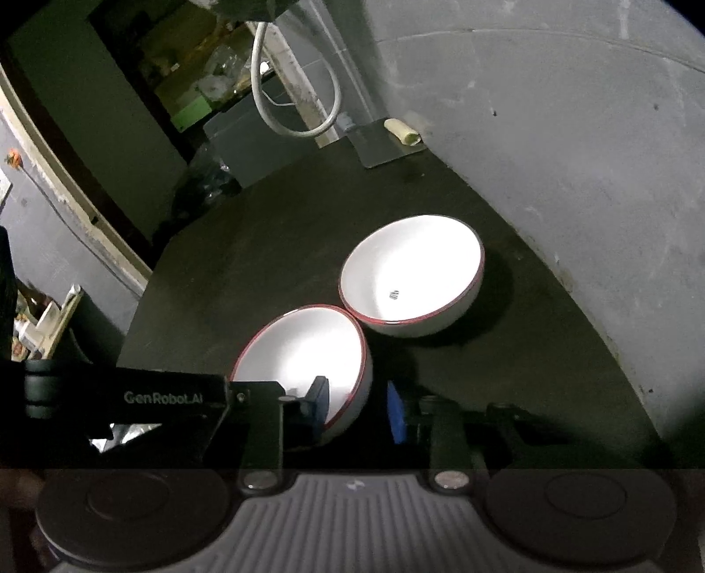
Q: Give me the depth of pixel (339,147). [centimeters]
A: 45.8
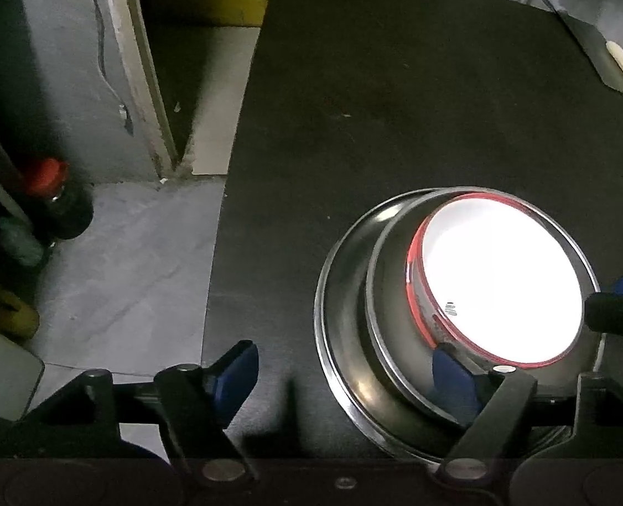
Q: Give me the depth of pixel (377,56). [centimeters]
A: 35.3
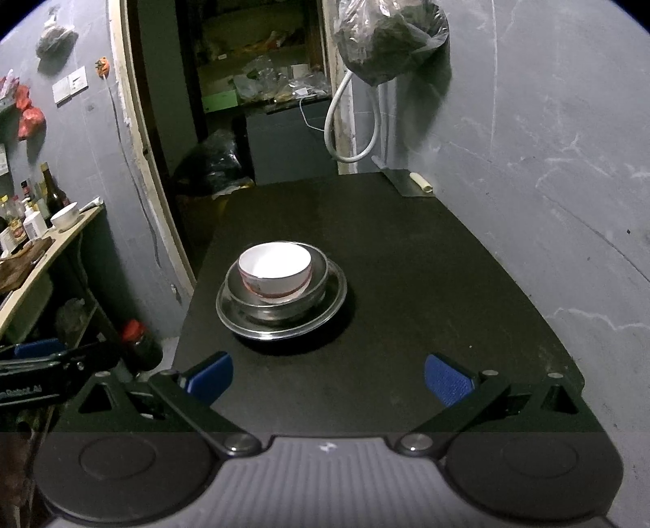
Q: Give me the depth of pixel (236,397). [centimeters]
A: 28.8
